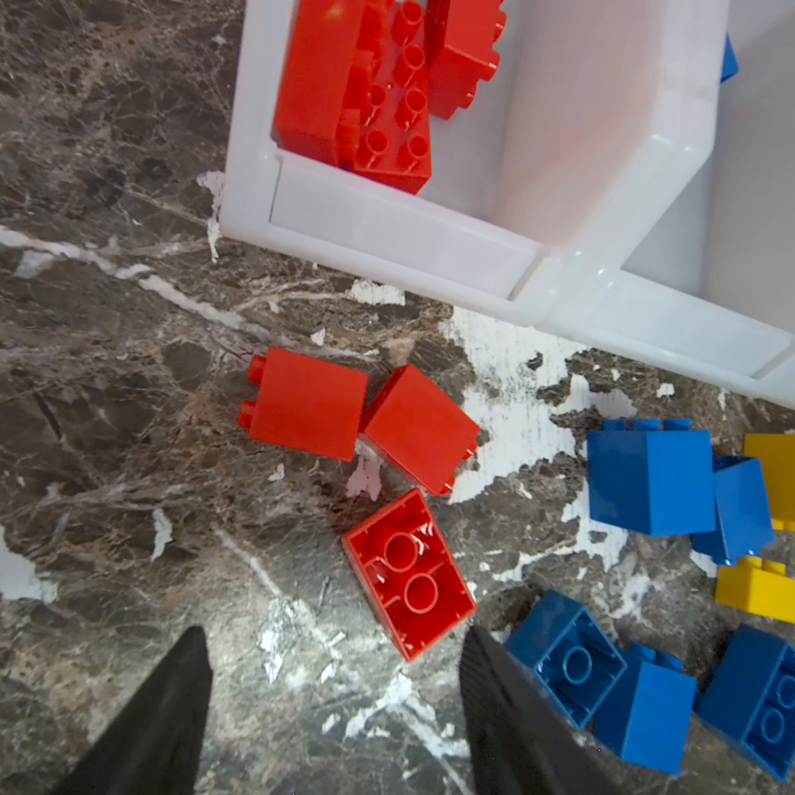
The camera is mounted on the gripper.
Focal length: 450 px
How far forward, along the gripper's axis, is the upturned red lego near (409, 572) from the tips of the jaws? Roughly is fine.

Still 0.06 m.

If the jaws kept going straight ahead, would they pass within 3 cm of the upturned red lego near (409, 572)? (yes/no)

no

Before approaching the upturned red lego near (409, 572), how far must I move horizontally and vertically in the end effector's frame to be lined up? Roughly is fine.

Move the gripper 0.03 m to the right and 0.04 m down.

